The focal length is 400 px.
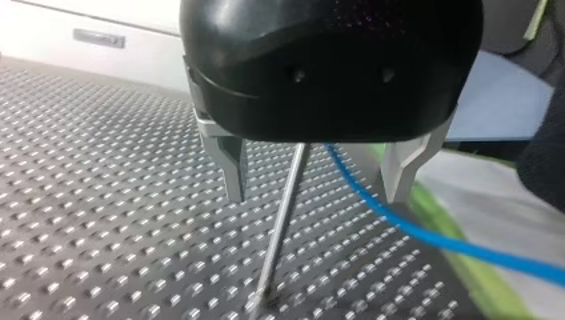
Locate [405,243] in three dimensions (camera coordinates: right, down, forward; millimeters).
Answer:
(98, 58, 335)

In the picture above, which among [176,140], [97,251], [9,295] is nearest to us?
[9,295]

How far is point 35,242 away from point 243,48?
21.5 cm

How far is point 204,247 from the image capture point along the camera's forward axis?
266 millimetres

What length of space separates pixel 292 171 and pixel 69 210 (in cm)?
16.1

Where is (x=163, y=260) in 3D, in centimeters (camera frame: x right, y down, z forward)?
(-7.5, 5.3, 24.4)

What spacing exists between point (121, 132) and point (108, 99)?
11.8 cm

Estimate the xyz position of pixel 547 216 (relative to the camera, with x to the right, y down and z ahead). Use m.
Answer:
(0.346, 0.059, 0.541)

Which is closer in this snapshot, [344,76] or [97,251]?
[344,76]

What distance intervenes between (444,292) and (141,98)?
438 mm

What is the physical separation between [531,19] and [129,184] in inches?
42.74

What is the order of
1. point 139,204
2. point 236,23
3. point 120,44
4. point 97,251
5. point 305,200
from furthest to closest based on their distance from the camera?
point 120,44
point 305,200
point 139,204
point 97,251
point 236,23

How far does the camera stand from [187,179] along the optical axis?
1.148 ft

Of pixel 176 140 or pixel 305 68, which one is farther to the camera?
pixel 176 140

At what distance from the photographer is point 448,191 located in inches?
19.46

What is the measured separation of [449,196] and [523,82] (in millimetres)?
629

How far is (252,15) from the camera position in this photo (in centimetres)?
7.5

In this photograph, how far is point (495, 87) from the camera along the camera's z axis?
906 millimetres

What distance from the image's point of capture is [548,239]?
17.87 inches

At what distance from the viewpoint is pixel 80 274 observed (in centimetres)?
21.7

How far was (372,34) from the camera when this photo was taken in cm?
7.5

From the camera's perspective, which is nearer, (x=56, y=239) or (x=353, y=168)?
(x=56, y=239)

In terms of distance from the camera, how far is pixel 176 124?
476 millimetres
